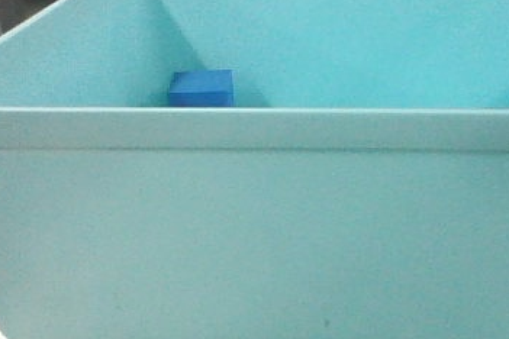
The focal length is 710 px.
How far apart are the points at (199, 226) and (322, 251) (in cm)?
4.3
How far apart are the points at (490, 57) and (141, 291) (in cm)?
27.4
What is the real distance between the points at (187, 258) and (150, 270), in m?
0.015
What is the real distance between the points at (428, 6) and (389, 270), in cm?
23.2
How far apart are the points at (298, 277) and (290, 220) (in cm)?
2.3
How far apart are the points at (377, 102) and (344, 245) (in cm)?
22.7
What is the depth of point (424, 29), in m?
0.447
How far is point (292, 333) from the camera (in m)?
0.261
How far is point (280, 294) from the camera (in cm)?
25.4
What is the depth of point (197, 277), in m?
0.252
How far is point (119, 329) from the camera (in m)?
0.262
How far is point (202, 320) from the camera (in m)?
0.260
